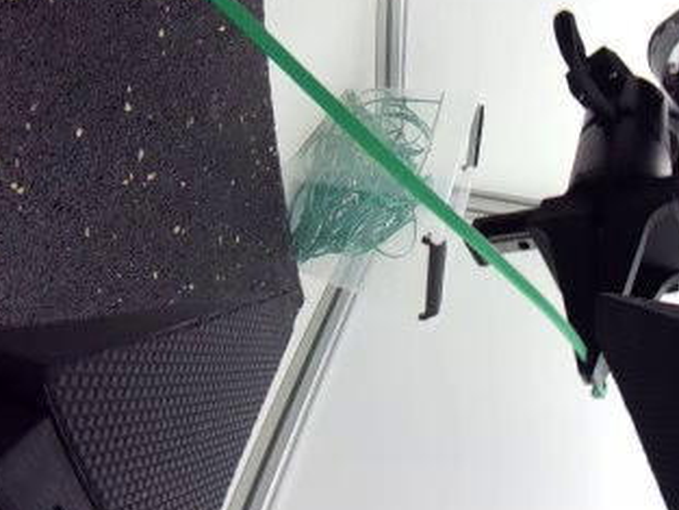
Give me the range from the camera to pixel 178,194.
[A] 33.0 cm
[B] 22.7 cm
A
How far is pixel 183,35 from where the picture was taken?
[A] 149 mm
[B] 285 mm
B
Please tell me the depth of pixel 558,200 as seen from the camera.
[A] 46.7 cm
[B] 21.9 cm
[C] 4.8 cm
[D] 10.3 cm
B
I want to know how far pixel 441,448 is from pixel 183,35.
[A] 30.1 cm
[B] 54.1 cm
B
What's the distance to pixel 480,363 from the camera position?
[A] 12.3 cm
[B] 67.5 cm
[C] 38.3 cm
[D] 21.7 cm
B
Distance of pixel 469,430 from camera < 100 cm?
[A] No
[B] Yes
B
